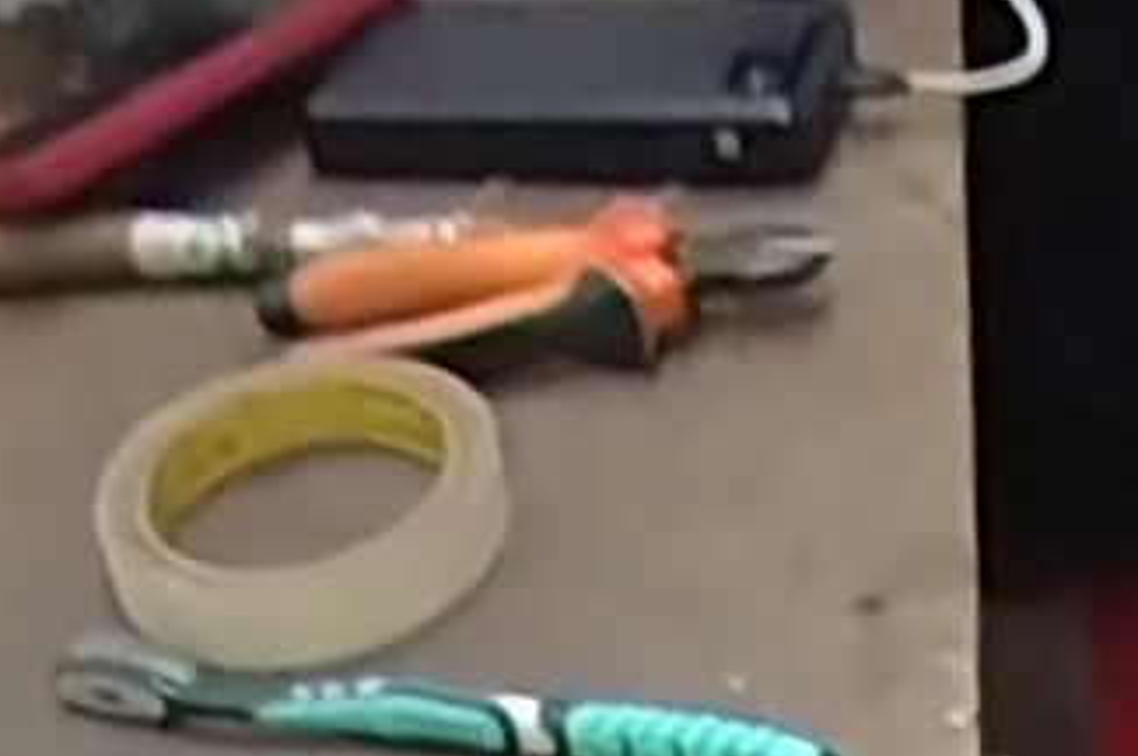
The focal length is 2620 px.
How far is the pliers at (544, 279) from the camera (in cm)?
69.6
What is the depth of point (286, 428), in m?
0.637
